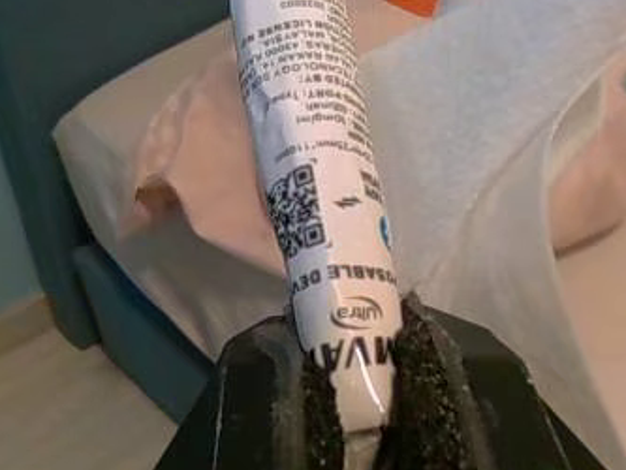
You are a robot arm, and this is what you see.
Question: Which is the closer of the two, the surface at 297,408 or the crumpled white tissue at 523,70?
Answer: surface at 297,408

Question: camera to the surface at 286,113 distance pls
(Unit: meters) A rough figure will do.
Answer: 0.10

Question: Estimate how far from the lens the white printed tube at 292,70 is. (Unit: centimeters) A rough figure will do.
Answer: 11

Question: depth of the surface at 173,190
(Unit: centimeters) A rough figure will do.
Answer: 62

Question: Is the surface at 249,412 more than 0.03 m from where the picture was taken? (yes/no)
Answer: Yes.

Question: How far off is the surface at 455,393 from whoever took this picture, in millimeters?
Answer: 73

